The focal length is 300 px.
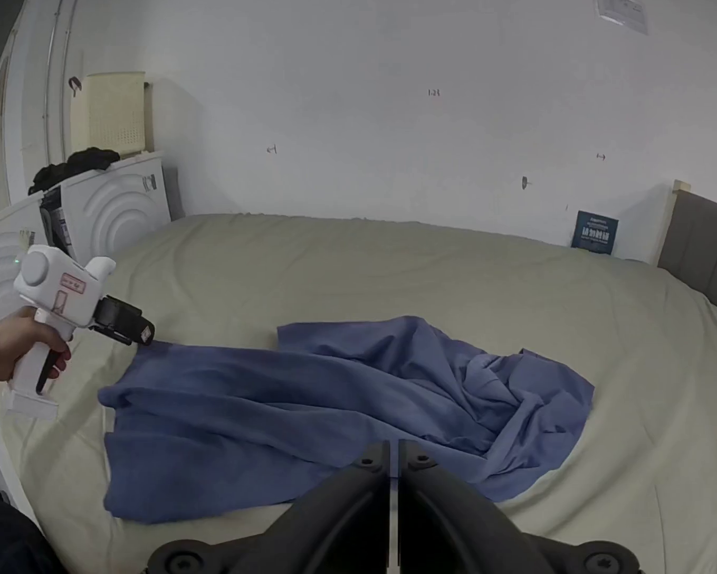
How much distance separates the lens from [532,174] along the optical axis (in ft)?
2.878

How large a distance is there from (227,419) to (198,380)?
85 mm

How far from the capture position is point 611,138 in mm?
705

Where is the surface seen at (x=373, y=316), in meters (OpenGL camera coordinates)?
(0.023, -0.046, -0.472)

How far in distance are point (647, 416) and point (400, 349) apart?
0.353m

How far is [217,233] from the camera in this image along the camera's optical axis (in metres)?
0.947

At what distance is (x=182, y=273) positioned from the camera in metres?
0.660

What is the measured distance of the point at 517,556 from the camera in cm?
3.7

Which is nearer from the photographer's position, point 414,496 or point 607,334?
point 414,496

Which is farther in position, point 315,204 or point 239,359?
point 315,204

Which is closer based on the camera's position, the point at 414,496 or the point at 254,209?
the point at 414,496

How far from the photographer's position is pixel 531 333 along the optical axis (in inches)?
16.20

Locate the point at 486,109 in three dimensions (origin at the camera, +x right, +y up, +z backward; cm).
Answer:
(40.8, 61.0, -83.9)

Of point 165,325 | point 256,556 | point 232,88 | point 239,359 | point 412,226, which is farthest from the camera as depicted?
point 232,88

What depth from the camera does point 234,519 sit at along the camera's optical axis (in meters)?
0.193

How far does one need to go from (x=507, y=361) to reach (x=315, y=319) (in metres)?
0.290

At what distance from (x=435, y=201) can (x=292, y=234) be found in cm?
51.7

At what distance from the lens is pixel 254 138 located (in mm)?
1150

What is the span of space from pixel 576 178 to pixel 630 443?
3.096ft

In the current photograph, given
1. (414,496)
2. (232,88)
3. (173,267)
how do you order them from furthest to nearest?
(232,88), (173,267), (414,496)

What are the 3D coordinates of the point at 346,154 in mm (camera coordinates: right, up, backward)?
(-54, 497, -1068)

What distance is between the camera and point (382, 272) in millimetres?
625

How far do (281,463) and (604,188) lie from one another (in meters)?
1.211
